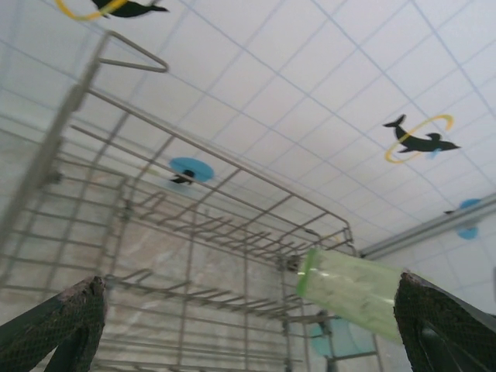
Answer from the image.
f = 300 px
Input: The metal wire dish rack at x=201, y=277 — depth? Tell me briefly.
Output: Depth: 0.502 m.
